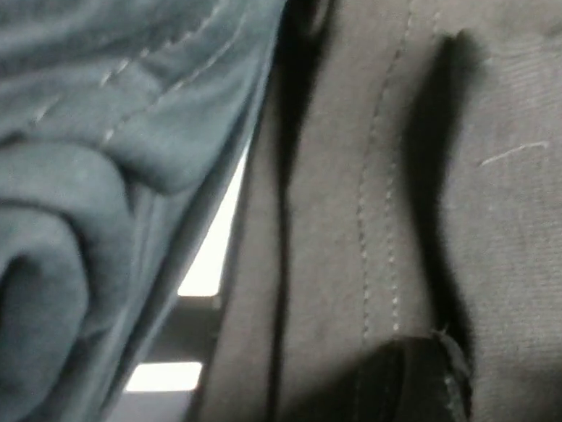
Checking: how far is the spot at pixel (453,383) from my camera right now? Answer: About 9.6 centimeters.
Distance of the spot at pixel (345,246) from the lens? Answer: It's 11.6 centimeters away.
What depth would a depth sensor at the camera report for the spot at pixel (557,148)? Answer: I'd estimate 12.4 centimeters.
i need the depth for the spot at pixel (483,1) Answer: Its depth is about 13.1 centimeters.
Give me the range from the camera to the spot at pixel (200,383). Answer: Approximately 11.4 centimeters.
